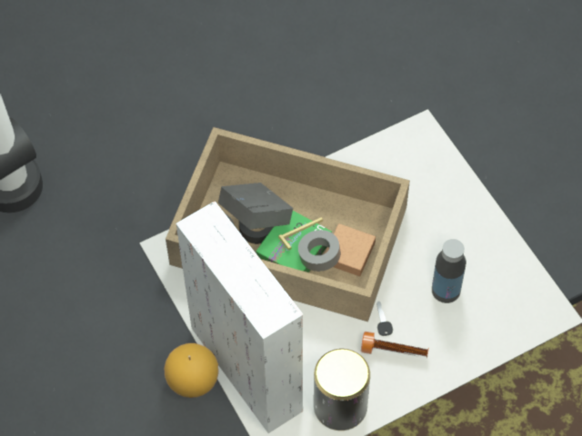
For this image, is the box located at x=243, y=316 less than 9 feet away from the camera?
yes
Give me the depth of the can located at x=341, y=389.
Roughly 6.2 feet from the viewpoint.
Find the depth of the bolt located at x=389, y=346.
Close to 6.6 feet.
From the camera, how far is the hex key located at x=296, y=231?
About 6.9 feet from the camera.
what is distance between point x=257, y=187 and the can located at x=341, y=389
About 1.2 feet.
